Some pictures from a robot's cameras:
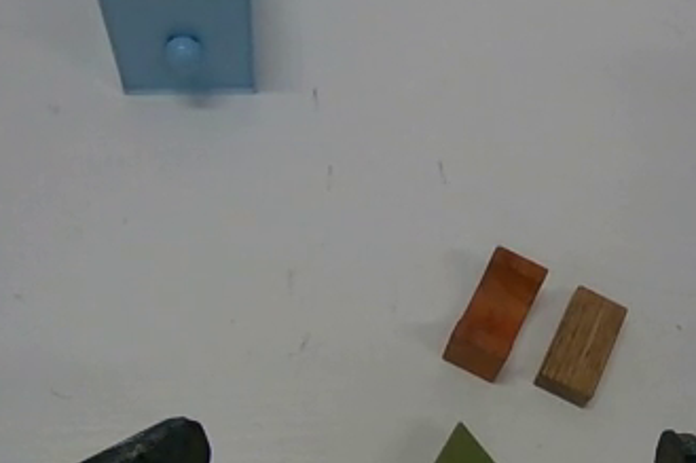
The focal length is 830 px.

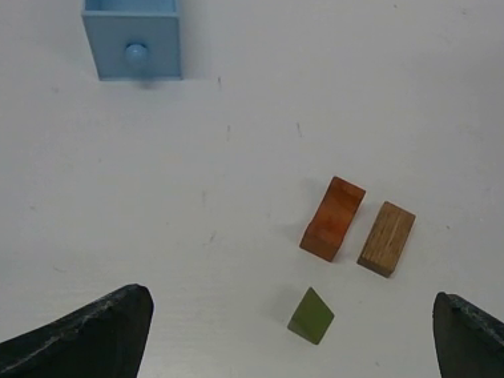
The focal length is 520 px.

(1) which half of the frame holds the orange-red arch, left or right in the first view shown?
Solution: Right
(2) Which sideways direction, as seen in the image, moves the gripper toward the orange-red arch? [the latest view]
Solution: Right
